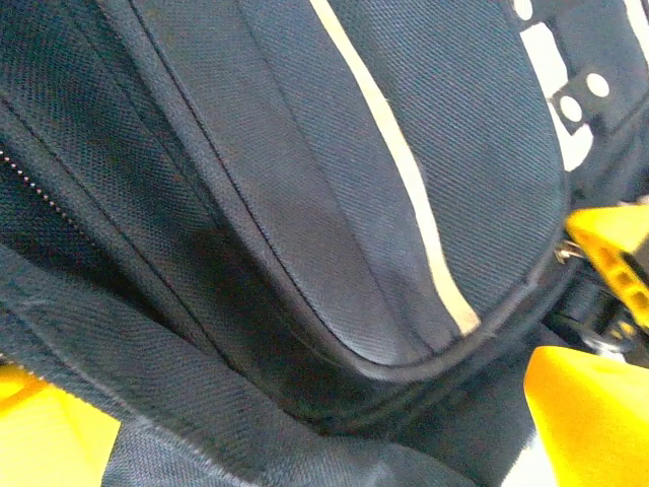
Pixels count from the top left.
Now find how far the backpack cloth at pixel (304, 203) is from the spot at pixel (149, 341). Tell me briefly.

It comes to 52 millimeters.

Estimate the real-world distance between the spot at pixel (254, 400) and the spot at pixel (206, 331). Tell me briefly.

That's roughly 21 millimeters.

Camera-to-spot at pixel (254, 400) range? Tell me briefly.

It's 92 millimeters away.

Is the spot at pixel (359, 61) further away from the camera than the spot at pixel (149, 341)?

yes

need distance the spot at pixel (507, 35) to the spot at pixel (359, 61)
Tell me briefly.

approx 86 millimeters

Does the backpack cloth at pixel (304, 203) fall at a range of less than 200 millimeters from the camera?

yes

